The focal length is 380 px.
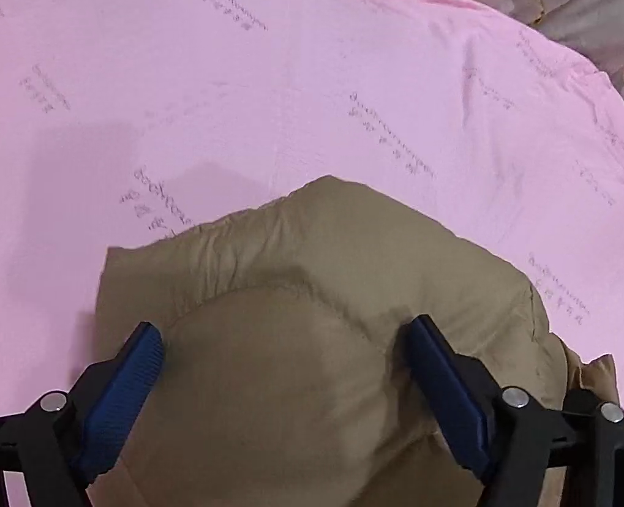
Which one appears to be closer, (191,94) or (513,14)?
(191,94)

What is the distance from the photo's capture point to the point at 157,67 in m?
0.320

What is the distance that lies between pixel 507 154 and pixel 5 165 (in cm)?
50.4

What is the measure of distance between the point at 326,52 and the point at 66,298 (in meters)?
0.352

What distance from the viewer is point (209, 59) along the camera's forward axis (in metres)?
0.338

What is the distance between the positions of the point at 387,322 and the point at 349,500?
6.1 cm

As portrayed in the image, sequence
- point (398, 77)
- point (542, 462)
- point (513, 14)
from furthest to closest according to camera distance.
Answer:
point (513, 14) > point (398, 77) > point (542, 462)

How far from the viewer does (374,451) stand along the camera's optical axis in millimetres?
105

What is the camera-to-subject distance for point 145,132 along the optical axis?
28.5 cm

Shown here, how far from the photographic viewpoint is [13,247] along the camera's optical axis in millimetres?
207

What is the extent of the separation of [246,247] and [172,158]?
18.4 cm

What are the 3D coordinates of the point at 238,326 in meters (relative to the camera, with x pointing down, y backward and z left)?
(0.024, -0.119, 0.023)

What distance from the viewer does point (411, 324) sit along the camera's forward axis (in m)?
0.116

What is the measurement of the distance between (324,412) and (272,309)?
0.036 meters

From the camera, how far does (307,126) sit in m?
0.326

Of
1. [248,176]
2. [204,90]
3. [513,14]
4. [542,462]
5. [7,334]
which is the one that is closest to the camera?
[542,462]

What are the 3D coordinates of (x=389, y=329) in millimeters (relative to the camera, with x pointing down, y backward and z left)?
(25, -119, -25)

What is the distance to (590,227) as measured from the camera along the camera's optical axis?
0.365 metres

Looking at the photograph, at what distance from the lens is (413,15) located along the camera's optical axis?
0.473 meters

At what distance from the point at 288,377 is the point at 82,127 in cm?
29.2

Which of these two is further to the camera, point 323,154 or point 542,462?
point 323,154

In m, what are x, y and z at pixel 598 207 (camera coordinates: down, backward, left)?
(-0.049, -0.391, -0.382)

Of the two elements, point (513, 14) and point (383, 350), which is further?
point (513, 14)
